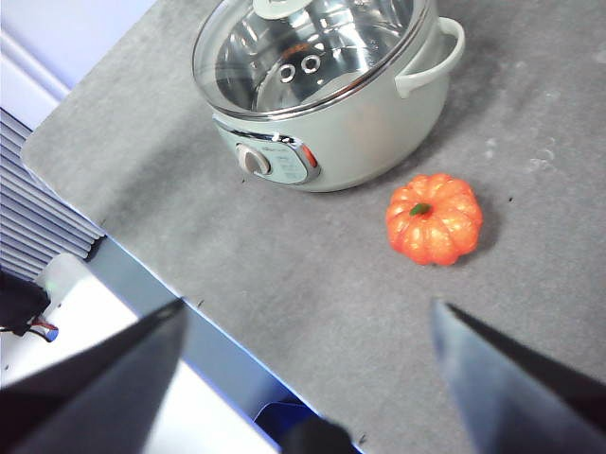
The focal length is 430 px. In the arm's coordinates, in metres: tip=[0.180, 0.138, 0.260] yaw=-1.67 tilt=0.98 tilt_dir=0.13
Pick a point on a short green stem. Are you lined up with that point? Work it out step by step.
Short green stem: at (421, 208)
Where the gripper would land if lowered straight down: (408, 425)
Error right in the image: about 0.038 m
Error up in the image: about 0.157 m
Image right, in the arm's axes = (cos(yaw), sin(yaw)) = (cos(-1.67), sin(-1.67)) = (-0.099, -0.995)
Image up, in the arm's axes = (-sin(yaw), cos(yaw)) = (0.995, -0.099)
Move = error right * image right + error up * image up = 0.038 * (-0.099, -0.995) + 0.157 * (0.995, -0.099) = (0.152, -0.053) m
New position = tip + move = (0.180, 0.138) + (0.152, -0.053) = (0.332, 0.085) m
Distance to move = sqrt(0.152^2 + (-0.053)^2) = 0.161 m
Lined up (within 0.02 m)? 0.161 >= 0.02, so no
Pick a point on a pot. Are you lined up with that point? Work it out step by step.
Pot: at (337, 113)
Where the gripper would land if lowered straight down: (408, 425)
Error right in the image: about -0.017 m
Error up in the image: about 0.219 m
Image right, in the arm's axes = (cos(yaw), sin(yaw)) = (cos(-1.67), sin(-1.67)) = (-0.099, -0.995)
Image up, in the arm's axes = (-sin(yaw), cos(yaw)) = (0.995, -0.099)
Move = error right * image right + error up * image up = -0.017 * (-0.099, -0.995) + 0.219 * (0.995, -0.099) = (0.220, -0.005) m
New position = tip + move = (0.180, 0.138) + (0.220, -0.005) = (0.400, 0.133) m
Distance to move = sqrt(0.220^2 + (-0.005)^2) = 0.220 m
Lined up (within 0.02 m)? 0.220 >= 0.02, so no
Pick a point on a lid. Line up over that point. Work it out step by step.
Lid: at (259, 66)
Where the gripper would land if lowered straight down: (408, 425)
Error right in the image: about -0.122 m
Error up in the image: about 0.387 m
Image right, in the arm's axes = (cos(yaw), sin(yaw)) = (cos(-1.67), sin(-1.67)) = (-0.099, -0.995)
Image up, in the arm's axes = (-sin(yaw), cos(yaw)) = (0.995, -0.099)
Move = error right * image right + error up * image up = -0.122 * (-0.099, -0.995) + 0.387 * (0.995, -0.099) = (0.397, 0.083) m
New position = tip + move = (0.180, 0.138) + (0.397, 0.083) = (0.577, 0.221) m
Distance to move = sqrt(0.397^2 + 0.083^2) = 0.406 m
Lined up already (within 0.02 m)? 0.406 >= 0.02, so no
